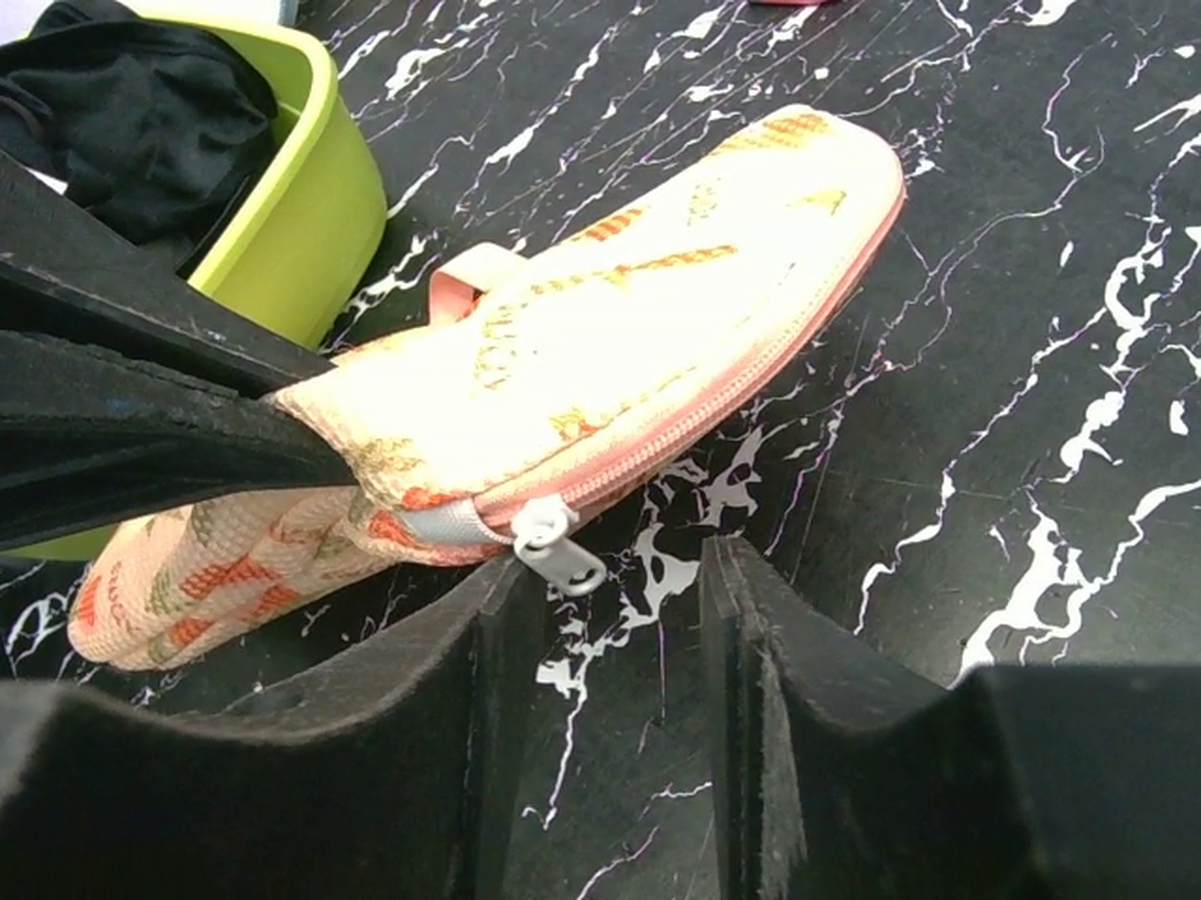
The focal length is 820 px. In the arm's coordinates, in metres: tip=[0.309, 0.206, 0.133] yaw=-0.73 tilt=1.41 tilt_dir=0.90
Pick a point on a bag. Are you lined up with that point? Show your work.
Bag: pixel (507, 413)
Where the gripper would land, going straight down: (620, 551)
Error right in the picture ≈ -0.002 m
Error up in the picture ≈ 0.007 m
Picture right, in the arm's axes = (cos(yaw), sin(yaw)) = (cos(-0.73), sin(-0.73)) = (0.745, -0.667)
Picture up, in the arm's axes = (-sin(yaw), cos(yaw)) = (0.667, 0.745)
Move = error right × picture right + error up × picture up = -0.002 × (0.745, -0.667) + 0.007 × (0.667, 0.745) = (0.003, 0.007) m
Target = tip + move = (0.309, 0.206) + (0.003, 0.007) = (0.312, 0.213) m
Distance to move = √(0.003² + 0.007²) = 0.008 m
Lined up (within 0.02 m)? 0.008 < 0.02, so yes
